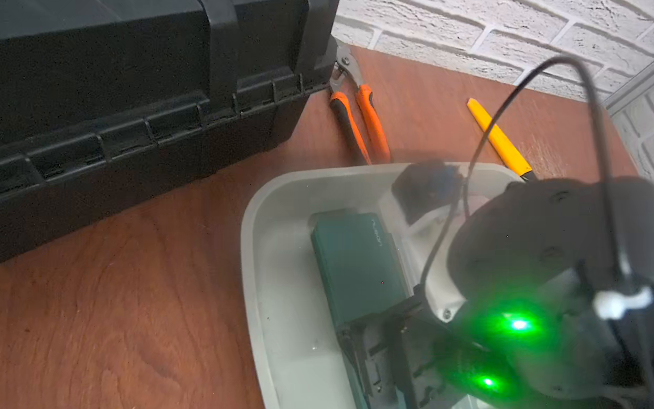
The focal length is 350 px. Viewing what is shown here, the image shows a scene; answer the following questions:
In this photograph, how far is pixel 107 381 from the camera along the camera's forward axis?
25.7 centimetres

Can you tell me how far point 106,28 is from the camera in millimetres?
184

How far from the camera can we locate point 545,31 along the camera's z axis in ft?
1.832

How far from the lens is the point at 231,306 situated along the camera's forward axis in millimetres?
302

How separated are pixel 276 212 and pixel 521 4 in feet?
1.584

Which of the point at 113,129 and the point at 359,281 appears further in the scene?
the point at 359,281

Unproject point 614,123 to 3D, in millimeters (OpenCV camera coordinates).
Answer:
(638, -167, 719)

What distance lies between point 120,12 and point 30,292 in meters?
0.199

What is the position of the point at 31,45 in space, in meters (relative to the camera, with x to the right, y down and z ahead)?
(-0.122, -0.061, 0.171)

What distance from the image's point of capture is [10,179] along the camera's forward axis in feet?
0.662

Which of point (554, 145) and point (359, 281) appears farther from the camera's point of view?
point (554, 145)

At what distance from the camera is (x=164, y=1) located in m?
0.197

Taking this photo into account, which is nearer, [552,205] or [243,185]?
[552,205]

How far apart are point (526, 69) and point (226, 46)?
598 millimetres

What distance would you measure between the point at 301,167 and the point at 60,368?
0.813 ft

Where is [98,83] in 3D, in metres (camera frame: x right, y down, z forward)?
(-0.114, -0.056, 0.202)

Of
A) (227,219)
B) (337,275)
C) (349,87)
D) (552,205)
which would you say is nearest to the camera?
(552,205)

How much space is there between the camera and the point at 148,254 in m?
0.304

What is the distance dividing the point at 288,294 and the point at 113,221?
0.492ft

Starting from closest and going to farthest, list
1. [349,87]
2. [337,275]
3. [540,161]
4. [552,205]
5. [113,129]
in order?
[552,205]
[113,129]
[337,275]
[349,87]
[540,161]

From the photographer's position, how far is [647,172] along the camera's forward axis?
2.161ft

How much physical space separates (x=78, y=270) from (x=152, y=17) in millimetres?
189

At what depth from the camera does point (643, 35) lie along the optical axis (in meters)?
0.590
